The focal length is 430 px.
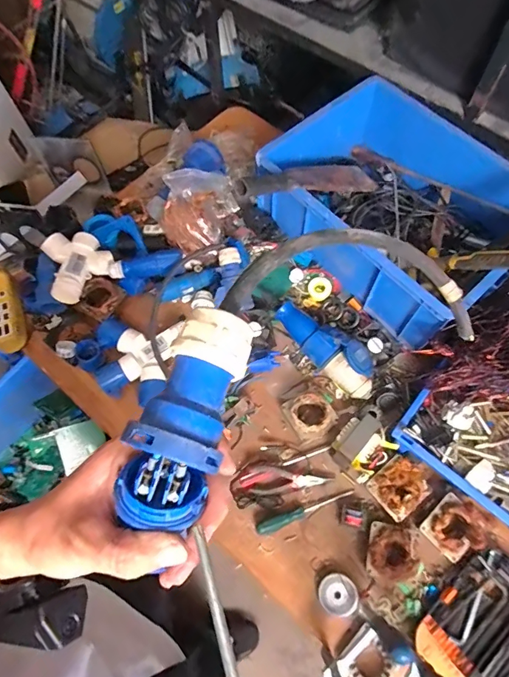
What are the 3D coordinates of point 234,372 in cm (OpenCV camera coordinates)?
(-1.0, 1.8, 22.6)

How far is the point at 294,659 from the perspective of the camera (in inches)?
48.68

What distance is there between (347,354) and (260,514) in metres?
0.320

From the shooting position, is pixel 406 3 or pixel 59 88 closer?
pixel 406 3

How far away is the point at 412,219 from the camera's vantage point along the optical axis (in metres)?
0.899

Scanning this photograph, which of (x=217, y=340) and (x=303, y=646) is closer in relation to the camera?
(x=217, y=340)

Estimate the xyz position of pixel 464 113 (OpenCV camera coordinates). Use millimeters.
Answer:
(437, -468, 879)

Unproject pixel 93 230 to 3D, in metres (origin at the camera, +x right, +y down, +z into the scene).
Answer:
(-0.341, -0.230, 0.923)

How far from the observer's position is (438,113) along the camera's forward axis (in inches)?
35.17

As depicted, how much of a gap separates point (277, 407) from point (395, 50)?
2.647 feet

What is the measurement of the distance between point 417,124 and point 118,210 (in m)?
0.675

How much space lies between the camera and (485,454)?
26.92 inches

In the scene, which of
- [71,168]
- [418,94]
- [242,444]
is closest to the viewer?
[242,444]

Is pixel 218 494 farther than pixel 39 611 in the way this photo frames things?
No

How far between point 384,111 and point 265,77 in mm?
1118

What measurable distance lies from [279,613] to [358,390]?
0.896 metres

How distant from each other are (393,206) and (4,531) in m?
0.872

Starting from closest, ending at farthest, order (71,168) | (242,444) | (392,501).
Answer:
(392,501), (242,444), (71,168)

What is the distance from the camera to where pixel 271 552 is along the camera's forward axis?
2.363 feet

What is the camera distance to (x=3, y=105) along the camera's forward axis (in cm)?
124.7

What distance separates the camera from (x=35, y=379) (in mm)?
1216

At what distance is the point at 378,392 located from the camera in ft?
2.618

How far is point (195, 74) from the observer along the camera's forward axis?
5.242 feet
